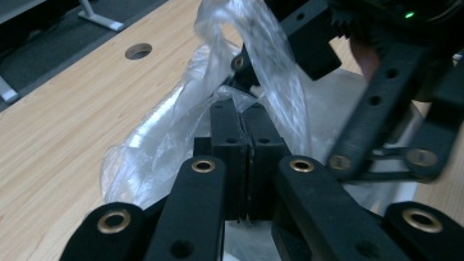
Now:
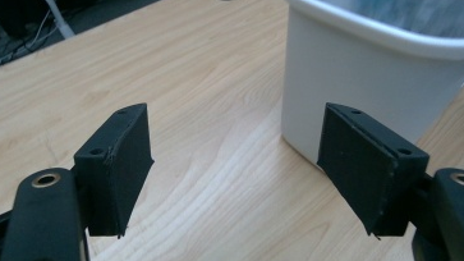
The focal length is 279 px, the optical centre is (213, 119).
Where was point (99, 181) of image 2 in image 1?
on the gripper
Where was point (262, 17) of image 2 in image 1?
[174, 76]
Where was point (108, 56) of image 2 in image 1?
[4, 162]
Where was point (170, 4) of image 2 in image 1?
[76, 73]
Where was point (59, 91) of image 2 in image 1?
out of view
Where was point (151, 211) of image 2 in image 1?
out of view
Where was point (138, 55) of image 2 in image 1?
[39, 154]
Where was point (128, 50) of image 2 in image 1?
[27, 149]
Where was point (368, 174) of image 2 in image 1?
on the gripper
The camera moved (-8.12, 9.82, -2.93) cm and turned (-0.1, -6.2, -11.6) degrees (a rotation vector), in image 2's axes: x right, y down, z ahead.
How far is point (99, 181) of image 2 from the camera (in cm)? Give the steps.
Same point in image 1: it moves with the camera, so can't triangulate
Estimated depth ≈ 7.1 cm
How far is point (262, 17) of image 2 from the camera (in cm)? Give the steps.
Same point in image 1: (174, 76)
Lens distortion: small
Corrected for the turn = (174, 76) rotated by (0.1, 6.2, 11.6) degrees = (214, 72)
Parallax in y = 72 − 17 = 55 px
Pixels from centre = 72 − 119 = -47 px
Depth = (focal length × move down − pixels from centre × move ahead) ÷ parallax = (279 × 9.82 − (-47) × (-2.93)) ÷ 55 = (2739.78 − 137.71) ÷ 55 = 2602.07 ÷ 55 = 47.3 cm
